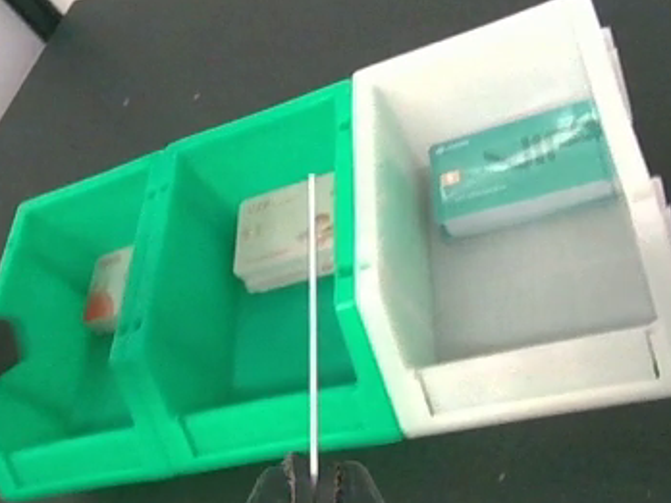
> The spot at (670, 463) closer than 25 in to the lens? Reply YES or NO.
YES
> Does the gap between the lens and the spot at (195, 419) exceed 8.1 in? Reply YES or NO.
YES
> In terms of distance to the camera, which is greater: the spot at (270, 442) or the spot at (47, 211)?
The spot at (47, 211), it's more distant.
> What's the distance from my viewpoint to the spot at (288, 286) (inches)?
Maybe 17.3 in.
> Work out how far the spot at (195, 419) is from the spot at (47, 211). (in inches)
About 7.6 in apart.
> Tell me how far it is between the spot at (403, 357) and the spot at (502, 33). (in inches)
About 6.4 in.
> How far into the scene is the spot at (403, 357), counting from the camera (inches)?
Estimated at 12.5 in.
